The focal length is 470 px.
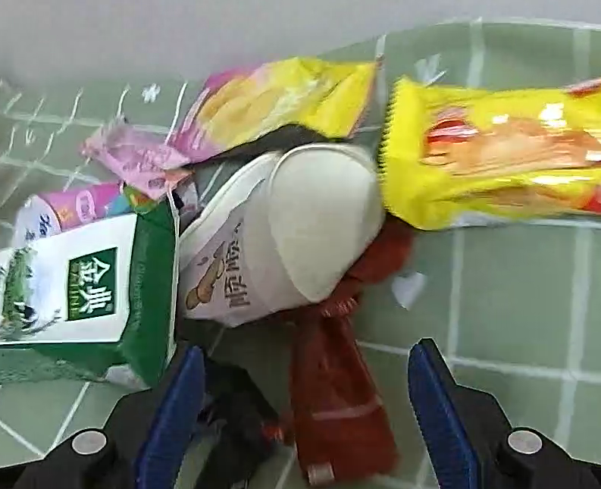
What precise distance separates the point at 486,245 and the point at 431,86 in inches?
2.92

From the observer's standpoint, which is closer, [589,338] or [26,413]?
[589,338]

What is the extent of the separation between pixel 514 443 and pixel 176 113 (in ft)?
0.83

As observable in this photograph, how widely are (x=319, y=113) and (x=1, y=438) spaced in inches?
7.66

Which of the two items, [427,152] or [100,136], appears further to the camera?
[100,136]

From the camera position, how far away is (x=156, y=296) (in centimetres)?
15.4

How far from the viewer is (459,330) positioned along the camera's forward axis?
150 mm

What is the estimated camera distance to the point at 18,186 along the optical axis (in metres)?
0.26

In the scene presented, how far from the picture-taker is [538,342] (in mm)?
129

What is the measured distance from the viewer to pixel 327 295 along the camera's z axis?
143 millimetres

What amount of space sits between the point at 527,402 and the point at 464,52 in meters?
0.14

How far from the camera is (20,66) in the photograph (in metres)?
0.34

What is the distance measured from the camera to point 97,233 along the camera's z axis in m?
0.16

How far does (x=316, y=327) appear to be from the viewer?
0.485 feet

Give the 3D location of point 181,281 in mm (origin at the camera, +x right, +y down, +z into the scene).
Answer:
(-44, 14, 171)

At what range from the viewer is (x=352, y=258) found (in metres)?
0.15

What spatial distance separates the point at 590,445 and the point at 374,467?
0.07m

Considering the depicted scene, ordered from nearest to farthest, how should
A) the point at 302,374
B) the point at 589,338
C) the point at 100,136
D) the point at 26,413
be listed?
the point at 589,338 < the point at 302,374 < the point at 26,413 < the point at 100,136

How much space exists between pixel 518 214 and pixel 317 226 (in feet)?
0.22

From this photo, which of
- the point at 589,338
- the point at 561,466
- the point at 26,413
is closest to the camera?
the point at 561,466

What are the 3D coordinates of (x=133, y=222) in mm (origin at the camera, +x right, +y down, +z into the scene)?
(-60, -8, 162)

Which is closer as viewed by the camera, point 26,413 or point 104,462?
point 104,462

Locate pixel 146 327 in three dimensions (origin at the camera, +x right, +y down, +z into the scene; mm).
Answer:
(-51, 27, 147)
